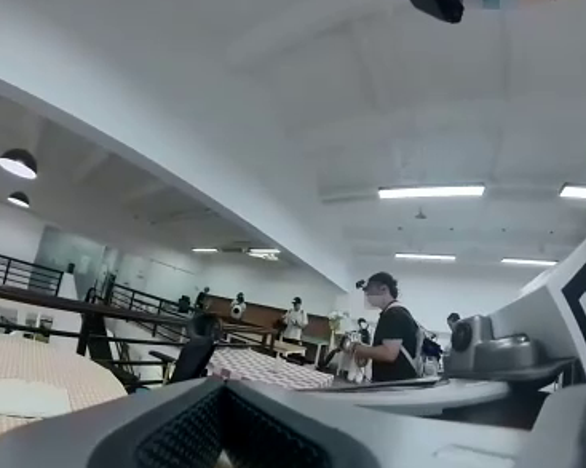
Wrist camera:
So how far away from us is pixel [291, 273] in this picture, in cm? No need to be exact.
about 744 cm
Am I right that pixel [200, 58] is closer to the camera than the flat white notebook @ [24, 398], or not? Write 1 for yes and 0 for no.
0
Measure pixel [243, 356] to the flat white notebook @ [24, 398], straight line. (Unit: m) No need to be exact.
about 1.96 m
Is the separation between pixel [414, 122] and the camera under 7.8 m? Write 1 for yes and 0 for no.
1
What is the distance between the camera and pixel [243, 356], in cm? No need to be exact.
about 213 cm
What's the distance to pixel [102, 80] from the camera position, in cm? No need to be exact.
about 131 cm
